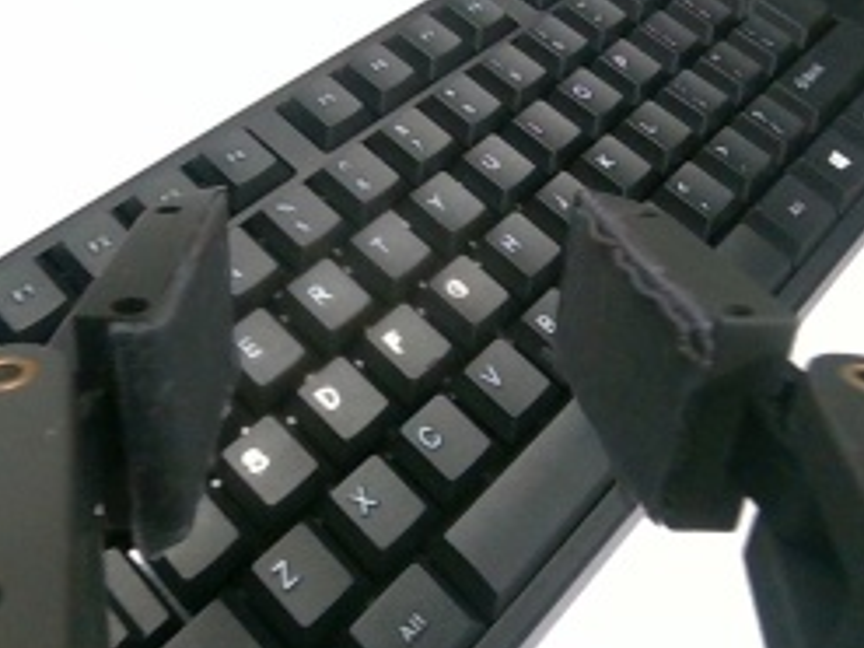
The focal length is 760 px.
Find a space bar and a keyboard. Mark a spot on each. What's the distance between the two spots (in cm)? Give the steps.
Space bar: pixel (508, 530), depth ≈ 14.0 cm
Keyboard: pixel (725, 57), depth ≈ 20.9 cm
Gap in the image plane ≈ 13.5 cm
Depth gap = 20.9 − 14.0 = 6.9 cm
Distance = √(gap in the image plane² + depth gap²) = √(13.5² + 6.9²) = 15.2 cm
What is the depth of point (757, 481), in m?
0.080
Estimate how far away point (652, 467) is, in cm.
8.9
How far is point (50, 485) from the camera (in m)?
0.063
